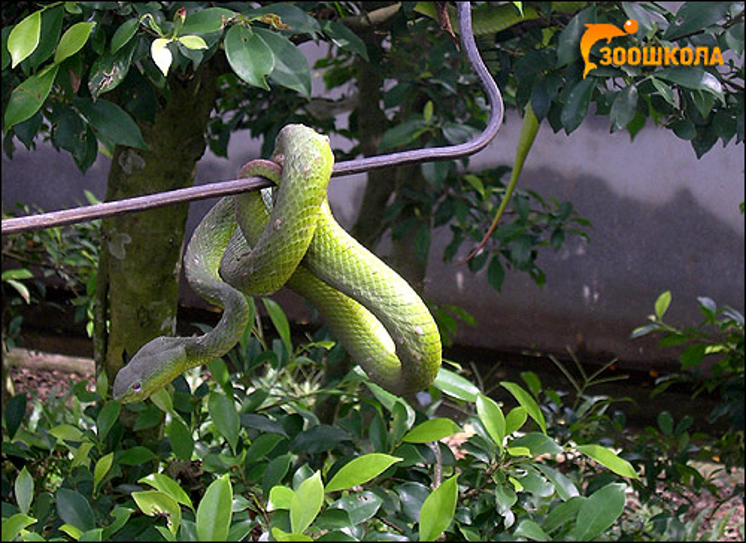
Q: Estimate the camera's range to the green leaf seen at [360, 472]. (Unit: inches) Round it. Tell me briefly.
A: 30 inches.
